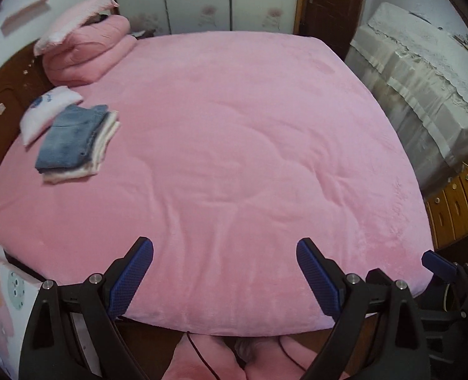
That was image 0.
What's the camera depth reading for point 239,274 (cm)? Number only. 39.6
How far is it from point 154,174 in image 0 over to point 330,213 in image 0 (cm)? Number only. 50.5
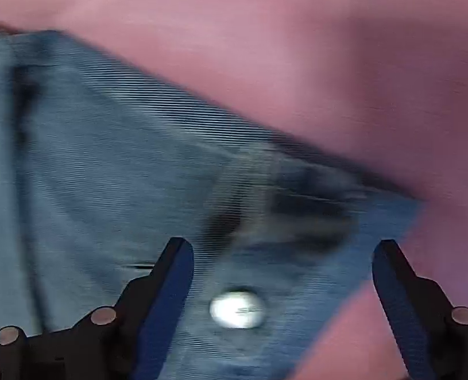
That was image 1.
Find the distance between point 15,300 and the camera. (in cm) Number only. 24.9
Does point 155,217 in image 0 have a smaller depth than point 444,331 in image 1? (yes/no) No.
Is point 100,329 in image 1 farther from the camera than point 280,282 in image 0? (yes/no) No.
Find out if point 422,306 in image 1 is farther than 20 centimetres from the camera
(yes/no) No.
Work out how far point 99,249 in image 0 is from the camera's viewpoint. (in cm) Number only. 40.1
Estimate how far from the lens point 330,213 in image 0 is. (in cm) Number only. 47.2
